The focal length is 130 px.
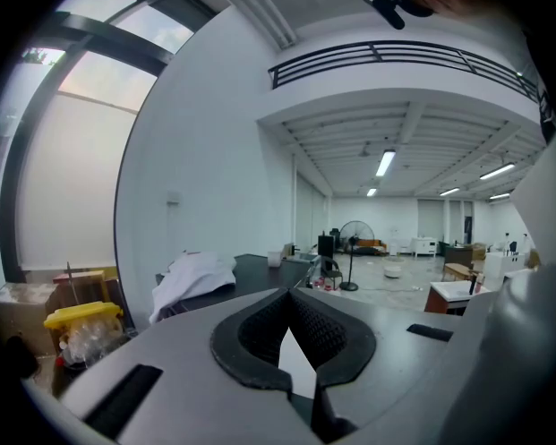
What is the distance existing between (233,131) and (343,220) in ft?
17.53

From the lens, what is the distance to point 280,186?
211.5 centimetres

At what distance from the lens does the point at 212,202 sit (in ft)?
3.66

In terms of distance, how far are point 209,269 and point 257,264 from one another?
1.091ft

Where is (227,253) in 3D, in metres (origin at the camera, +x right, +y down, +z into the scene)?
(-0.488, 0.304, 1.268)

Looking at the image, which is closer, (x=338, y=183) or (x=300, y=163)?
(x=300, y=163)

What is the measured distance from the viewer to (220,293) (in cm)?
39.0

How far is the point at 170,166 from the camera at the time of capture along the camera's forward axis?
786 millimetres

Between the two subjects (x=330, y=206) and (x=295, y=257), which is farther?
(x=330, y=206)

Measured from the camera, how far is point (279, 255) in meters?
0.66

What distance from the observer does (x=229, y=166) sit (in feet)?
4.10

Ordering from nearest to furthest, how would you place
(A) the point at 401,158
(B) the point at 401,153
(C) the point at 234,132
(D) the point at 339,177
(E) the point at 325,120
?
(C) the point at 234,132 → (E) the point at 325,120 → (B) the point at 401,153 → (A) the point at 401,158 → (D) the point at 339,177

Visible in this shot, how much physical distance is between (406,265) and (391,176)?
2967 mm

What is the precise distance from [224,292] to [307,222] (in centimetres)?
361.3

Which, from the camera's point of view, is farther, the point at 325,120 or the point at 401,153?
the point at 401,153

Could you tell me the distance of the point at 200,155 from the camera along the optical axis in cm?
97.1

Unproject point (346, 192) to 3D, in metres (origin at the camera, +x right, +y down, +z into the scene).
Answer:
(2.818, -1.235, 5.185)

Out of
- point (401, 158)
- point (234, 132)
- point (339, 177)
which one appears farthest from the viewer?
point (339, 177)

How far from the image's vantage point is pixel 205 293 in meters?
0.36

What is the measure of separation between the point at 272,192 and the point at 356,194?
15.214ft

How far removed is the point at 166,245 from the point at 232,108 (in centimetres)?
145.0

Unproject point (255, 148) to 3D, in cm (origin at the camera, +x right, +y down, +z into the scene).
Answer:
(-28.3, -91.8, 154.9)

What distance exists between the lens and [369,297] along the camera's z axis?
2.04 meters
